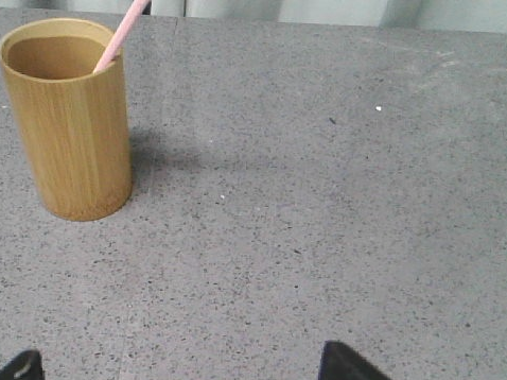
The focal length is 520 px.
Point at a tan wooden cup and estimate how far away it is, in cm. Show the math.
Pixel: (69, 108)
Opposite edges: (20, 133), (125, 103)
Span in the image = √((125 − 20)² + (133 − 103)²) = 109 px
Real span ≈ 7.6 cm
Depth = focal length × real span / span in the image = 520 × 7.6 / 109 = 36.3 cm
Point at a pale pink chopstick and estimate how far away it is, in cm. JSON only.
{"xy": [125, 26], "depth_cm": 31.3}
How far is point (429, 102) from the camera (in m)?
0.534
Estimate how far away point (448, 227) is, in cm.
42.4
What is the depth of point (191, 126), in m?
0.502
